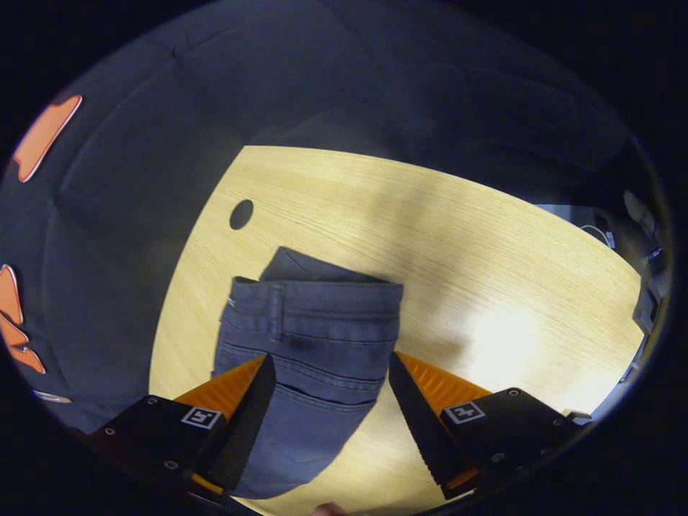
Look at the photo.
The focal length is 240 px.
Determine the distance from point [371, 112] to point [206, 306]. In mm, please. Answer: ~519 mm.
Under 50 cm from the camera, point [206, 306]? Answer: Yes.
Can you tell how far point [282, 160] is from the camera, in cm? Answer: ~32.4 cm.
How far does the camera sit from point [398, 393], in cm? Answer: ~11.3 cm.
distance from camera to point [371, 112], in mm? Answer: ~392 mm.
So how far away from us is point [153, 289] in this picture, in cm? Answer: ~32.8 cm.
